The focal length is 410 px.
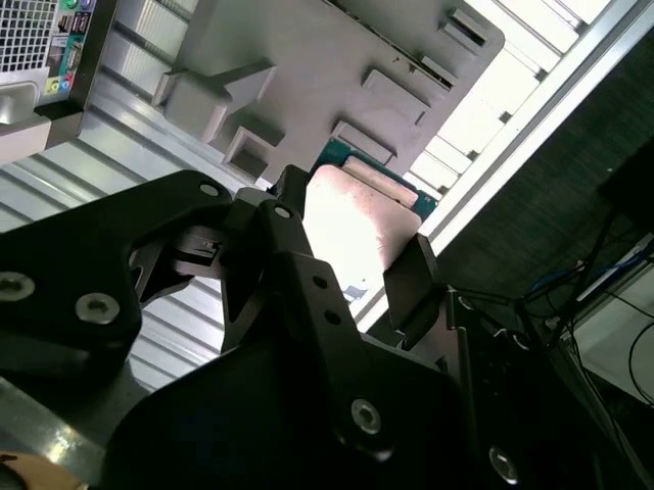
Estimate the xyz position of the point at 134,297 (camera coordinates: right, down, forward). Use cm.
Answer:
(-3.3, 1.0, 7.0)

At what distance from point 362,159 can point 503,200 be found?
1.20m

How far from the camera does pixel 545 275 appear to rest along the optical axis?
131.1 centimetres

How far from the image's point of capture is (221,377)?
0.222ft

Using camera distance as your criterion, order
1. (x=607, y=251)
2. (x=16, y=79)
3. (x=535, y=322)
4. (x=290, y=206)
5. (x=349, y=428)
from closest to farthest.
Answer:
(x=349, y=428)
(x=290, y=206)
(x=16, y=79)
(x=607, y=251)
(x=535, y=322)

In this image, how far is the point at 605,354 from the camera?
4.185 feet

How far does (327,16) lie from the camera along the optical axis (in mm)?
310

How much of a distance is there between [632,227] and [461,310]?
1378 millimetres

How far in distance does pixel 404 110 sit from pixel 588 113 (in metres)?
1.01

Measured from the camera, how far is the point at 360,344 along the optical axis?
7.8cm

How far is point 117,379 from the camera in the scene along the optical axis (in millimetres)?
65

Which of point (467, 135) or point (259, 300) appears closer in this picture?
point (259, 300)

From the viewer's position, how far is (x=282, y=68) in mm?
331

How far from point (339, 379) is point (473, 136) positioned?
325mm

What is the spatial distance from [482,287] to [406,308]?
1325mm

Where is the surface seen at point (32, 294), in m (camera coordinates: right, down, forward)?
(-0.045, 0.008, 0.061)

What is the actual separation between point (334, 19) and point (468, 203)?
0.642 ft

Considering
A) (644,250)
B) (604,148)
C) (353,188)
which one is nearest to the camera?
(353,188)

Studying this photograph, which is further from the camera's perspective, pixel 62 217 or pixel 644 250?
pixel 644 250

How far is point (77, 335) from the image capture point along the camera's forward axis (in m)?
0.06

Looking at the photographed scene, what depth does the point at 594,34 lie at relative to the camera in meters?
0.30

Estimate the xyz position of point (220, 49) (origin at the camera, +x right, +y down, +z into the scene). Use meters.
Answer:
(-0.087, -0.158, 0.330)
